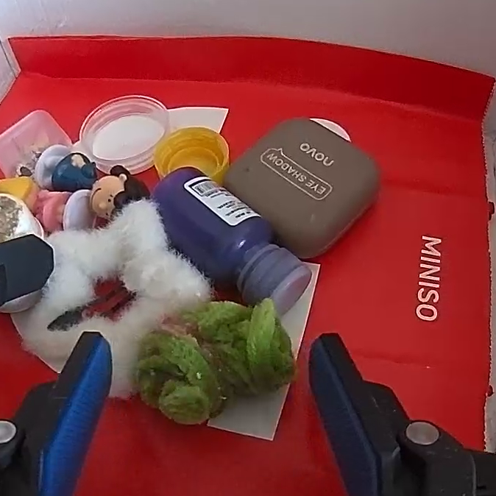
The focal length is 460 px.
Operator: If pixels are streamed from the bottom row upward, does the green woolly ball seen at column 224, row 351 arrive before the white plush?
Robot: yes
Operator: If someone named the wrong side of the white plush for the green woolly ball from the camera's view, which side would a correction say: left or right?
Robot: right
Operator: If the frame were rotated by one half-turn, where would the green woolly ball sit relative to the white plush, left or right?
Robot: left
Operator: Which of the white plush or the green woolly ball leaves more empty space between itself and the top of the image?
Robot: the green woolly ball
